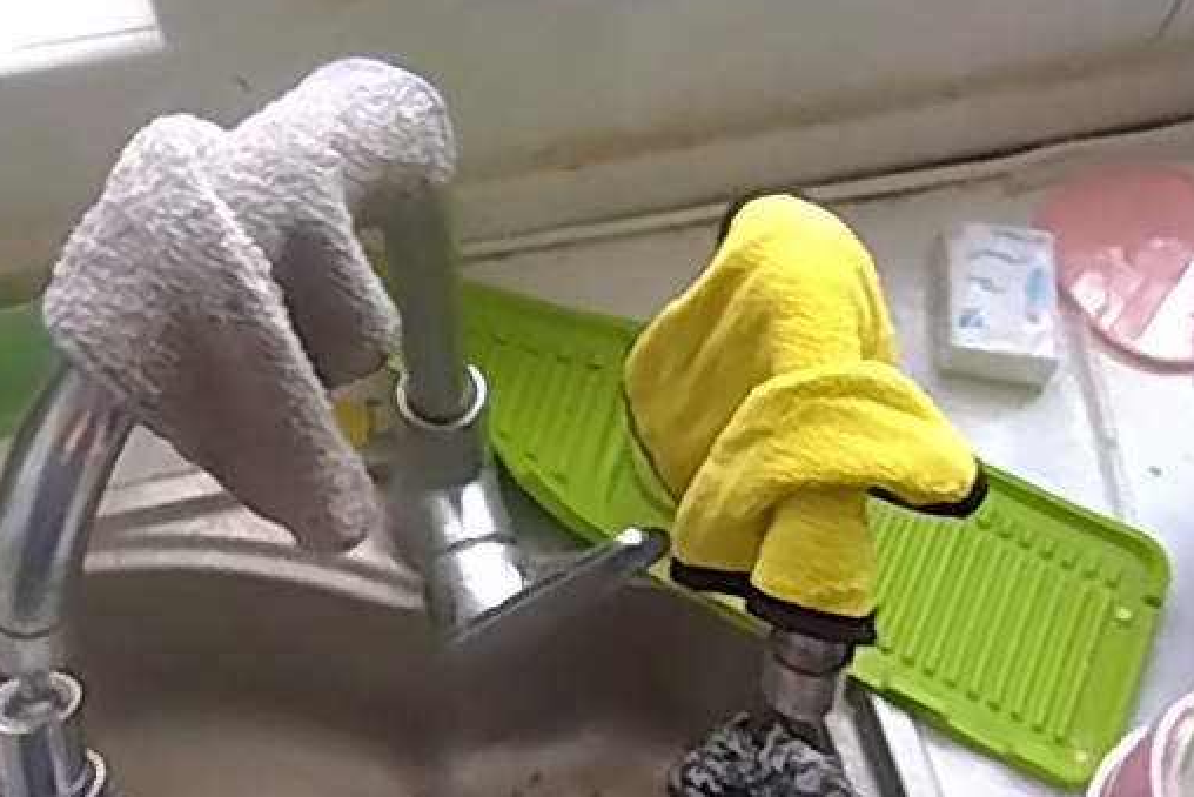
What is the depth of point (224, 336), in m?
0.321
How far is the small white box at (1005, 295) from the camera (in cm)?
68.3
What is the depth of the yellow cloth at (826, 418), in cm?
43.2
